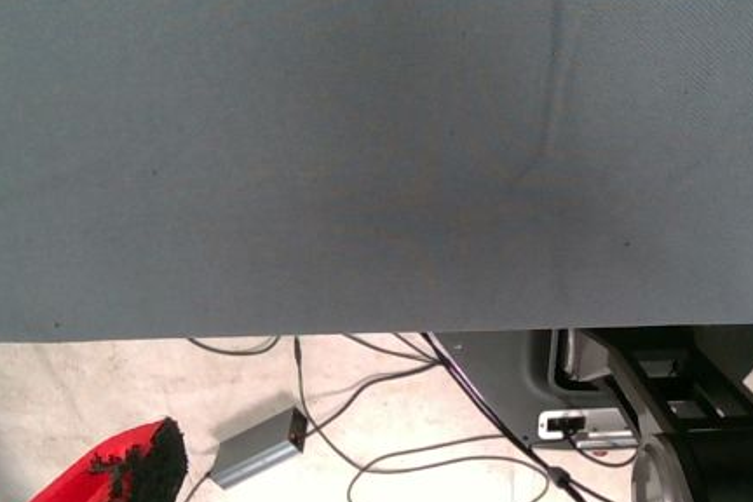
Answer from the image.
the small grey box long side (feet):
0.7
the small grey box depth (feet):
4.4
